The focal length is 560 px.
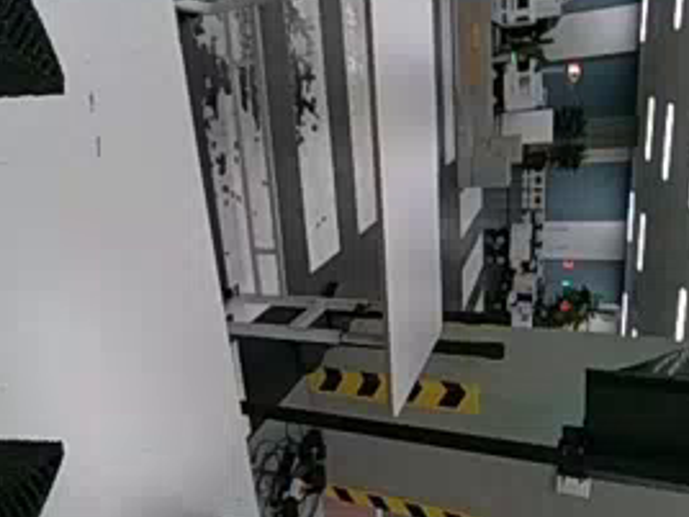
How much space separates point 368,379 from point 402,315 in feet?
4.314

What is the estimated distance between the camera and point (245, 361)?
2.138 metres

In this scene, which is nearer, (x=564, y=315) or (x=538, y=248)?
(x=564, y=315)

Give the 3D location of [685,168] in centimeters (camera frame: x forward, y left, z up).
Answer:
(802.2, -449.5, 119.7)

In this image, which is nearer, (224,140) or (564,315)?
(224,140)

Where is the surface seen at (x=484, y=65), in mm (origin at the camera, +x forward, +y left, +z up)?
(6701, -1588, 2227)

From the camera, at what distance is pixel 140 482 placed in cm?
49.6

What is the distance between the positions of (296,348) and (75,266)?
2.192 m

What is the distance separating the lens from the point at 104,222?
17.72 inches

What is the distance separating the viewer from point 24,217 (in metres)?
0.376

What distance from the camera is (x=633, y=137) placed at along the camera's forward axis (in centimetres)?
1198.7

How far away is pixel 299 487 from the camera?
8.394 ft

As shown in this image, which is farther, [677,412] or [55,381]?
[677,412]

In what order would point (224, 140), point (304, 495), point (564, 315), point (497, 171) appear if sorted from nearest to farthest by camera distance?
point (224, 140), point (304, 495), point (497, 171), point (564, 315)

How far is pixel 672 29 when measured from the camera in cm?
909.5

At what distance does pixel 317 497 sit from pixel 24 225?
265.9 centimetres

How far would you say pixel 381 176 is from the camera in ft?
3.982

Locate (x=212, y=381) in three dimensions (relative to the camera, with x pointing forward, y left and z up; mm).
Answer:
(606, 148, -138)

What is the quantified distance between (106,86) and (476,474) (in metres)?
2.496

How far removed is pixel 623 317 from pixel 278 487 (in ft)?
35.825

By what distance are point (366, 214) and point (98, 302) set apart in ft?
10.185

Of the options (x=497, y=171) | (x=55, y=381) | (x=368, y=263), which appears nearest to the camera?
(x=55, y=381)

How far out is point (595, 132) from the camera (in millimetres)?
12228
